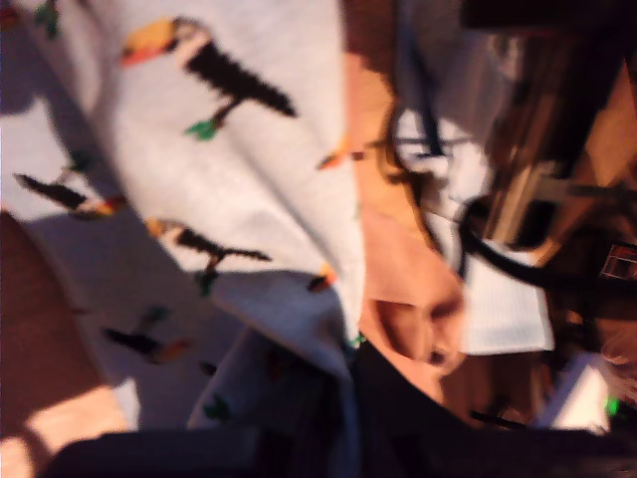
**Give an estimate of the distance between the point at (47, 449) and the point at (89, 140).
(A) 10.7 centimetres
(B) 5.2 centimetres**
(A)

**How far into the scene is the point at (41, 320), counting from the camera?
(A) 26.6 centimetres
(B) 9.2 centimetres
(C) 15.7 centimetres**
(C)

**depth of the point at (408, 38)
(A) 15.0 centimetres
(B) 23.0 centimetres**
(B)

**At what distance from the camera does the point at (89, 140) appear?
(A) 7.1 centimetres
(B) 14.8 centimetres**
(B)

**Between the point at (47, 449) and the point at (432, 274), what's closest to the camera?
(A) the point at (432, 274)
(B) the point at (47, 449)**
(B)

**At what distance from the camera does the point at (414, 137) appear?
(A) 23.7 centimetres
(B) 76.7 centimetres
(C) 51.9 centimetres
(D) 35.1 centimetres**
(A)

